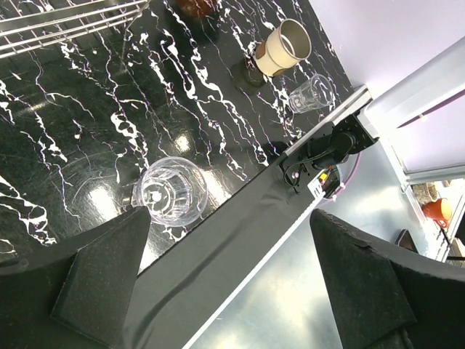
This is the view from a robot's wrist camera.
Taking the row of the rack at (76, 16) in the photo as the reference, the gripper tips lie below it.
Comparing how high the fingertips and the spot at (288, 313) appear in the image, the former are higher.
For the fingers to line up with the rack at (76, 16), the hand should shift 173 mm left.
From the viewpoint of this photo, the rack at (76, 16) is 308 mm away.
